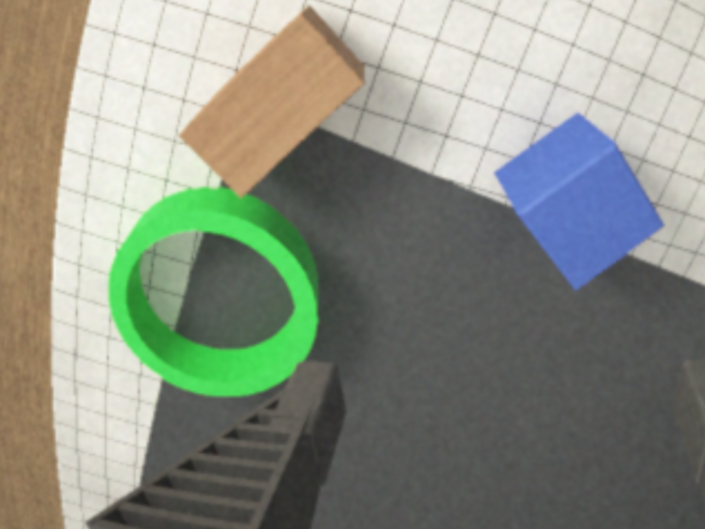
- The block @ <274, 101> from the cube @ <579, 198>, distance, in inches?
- 4.6in
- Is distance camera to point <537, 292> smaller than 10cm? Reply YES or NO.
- NO
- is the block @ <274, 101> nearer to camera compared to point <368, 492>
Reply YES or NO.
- YES
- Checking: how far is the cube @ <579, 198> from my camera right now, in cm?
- 21.9cm
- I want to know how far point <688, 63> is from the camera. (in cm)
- 23.6cm
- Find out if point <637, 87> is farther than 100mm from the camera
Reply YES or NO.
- YES
